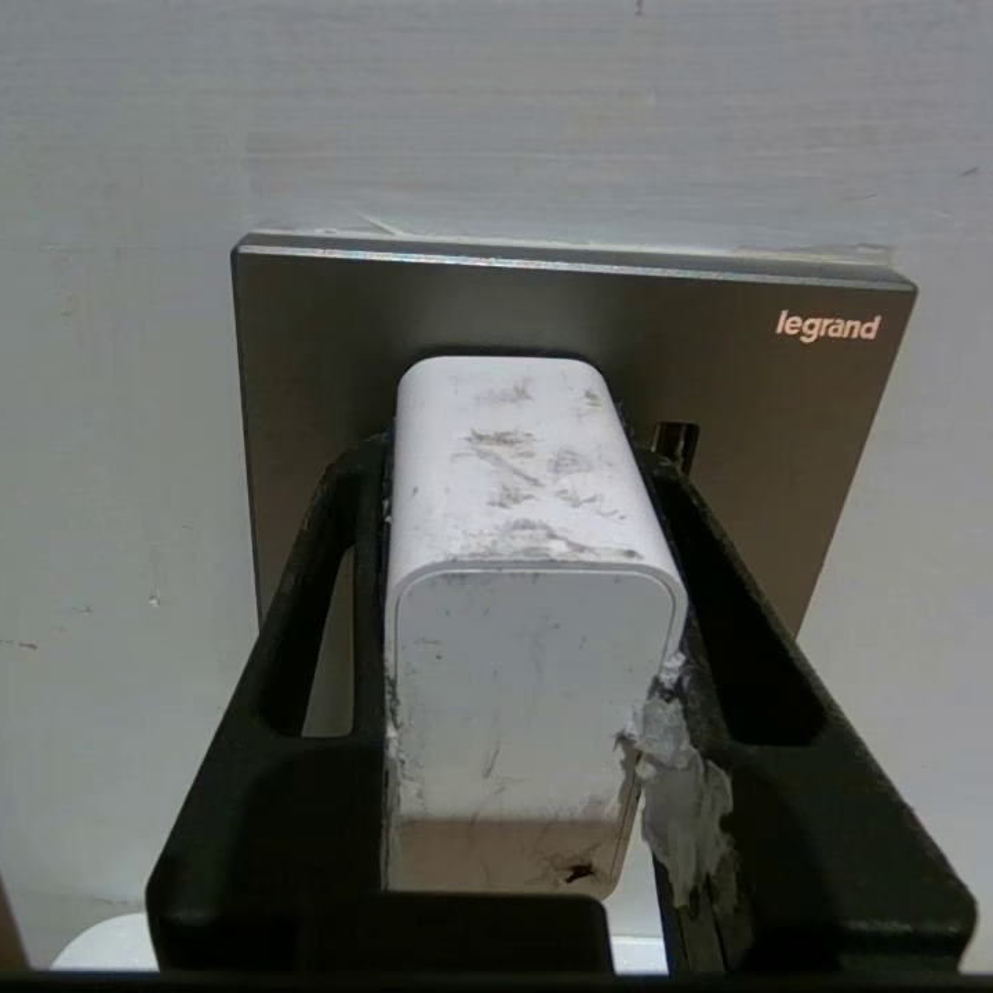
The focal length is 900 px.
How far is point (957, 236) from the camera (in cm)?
11.5
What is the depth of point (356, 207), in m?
0.117
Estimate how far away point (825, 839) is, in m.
0.069
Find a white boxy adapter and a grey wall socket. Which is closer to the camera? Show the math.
White boxy adapter: at (528, 581), depth ≈ 8.7 cm
Grey wall socket: at (782, 400), depth ≈ 12.0 cm
Depths: 8.7 < 12.0
Closer: white boxy adapter
